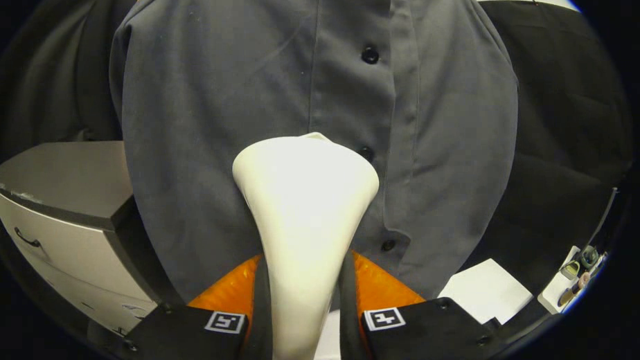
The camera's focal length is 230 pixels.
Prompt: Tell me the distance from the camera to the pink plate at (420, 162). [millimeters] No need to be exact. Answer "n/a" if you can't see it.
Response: n/a

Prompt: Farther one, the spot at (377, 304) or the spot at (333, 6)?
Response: the spot at (333, 6)

